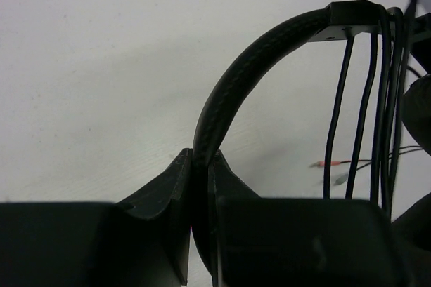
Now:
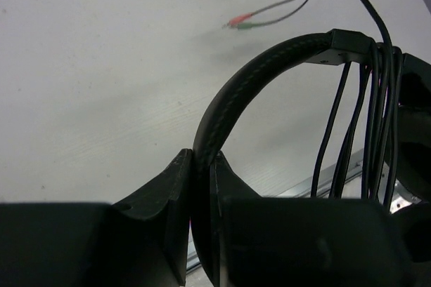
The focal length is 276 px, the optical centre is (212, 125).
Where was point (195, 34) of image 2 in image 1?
[196, 73]
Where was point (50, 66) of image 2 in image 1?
[12, 108]
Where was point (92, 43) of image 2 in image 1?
[69, 82]
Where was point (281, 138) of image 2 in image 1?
hidden
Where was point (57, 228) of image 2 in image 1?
on the gripper
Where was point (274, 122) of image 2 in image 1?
[294, 179]
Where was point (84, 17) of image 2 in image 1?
[62, 51]
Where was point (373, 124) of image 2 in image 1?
moved
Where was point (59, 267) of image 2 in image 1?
on the gripper
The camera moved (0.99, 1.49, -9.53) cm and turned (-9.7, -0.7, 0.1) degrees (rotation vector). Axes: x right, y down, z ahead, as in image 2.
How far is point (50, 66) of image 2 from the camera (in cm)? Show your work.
Same point in image 1: (12, 108)
Lens distortion: small
With the camera's turn undone = (12, 108) rotated by (9.7, 0.7, -0.1) degrees = (12, 61)
Parallax in x = 12 - 50 = -38 px
Pixels from centre = 12 - 212 = -200 px
Depth = (focal length · move right - pixels from centre · move ahead) / parallax = (276 · 0.99 - (-200) · (-9.53)) / (-38) = (273.24 - 1906) / (-38) = -1632.76 / (-38) = 43.0 cm
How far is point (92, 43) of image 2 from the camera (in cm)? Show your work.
Same point in image 1: (69, 82)
Lens distortion: small
With the camera's turn undone = (69, 82) rotated by (9.7, 0.7, -0.1) degrees = (67, 33)
Parallax in x = 67 - 92 = -25 px
Pixels from centre = 67 - 212 = -145 px
Depth = (focal length · move right - pixels from centre · move ahead) / parallax = (276 · 0.99 - (-145) · (-9.53)) / (-25) = (273.24 - 1381.85) / (-25) = -1108.61 / (-25) = 44.3 cm
